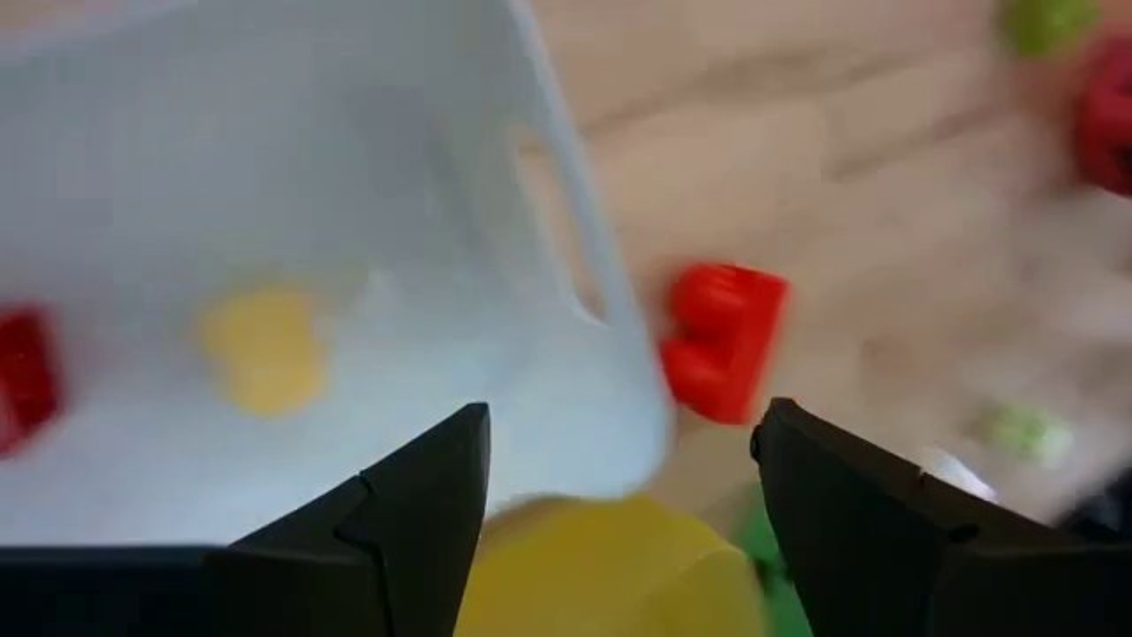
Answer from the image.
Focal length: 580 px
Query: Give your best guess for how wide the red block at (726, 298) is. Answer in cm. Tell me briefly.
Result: Probably around 4.0 cm.
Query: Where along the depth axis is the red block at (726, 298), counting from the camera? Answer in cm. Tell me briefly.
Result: Roughly 22.3 cm.
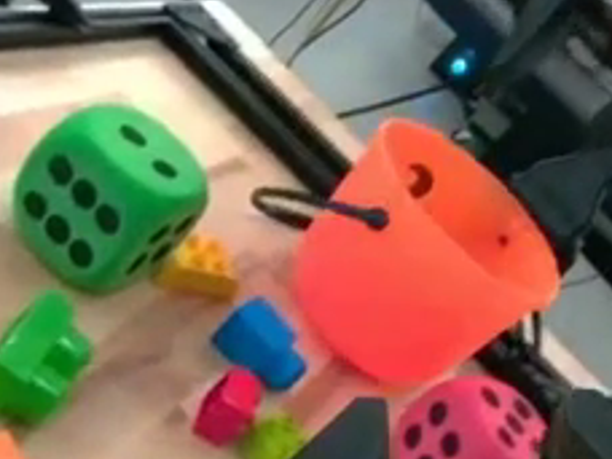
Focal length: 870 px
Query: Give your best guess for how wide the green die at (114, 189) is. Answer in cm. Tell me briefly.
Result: Probably around 10.5 cm.
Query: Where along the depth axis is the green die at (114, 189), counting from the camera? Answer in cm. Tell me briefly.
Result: Roughly 46.6 cm.
